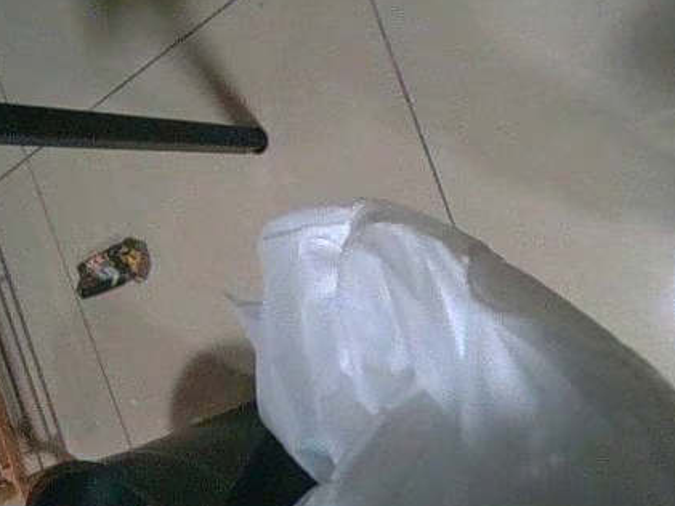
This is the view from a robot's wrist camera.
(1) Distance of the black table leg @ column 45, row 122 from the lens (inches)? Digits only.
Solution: 18.2
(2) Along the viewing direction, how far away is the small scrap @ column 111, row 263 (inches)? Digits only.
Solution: 33.4
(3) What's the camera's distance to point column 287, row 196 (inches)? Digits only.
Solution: 27.8
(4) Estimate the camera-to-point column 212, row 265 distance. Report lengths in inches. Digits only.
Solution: 30.7
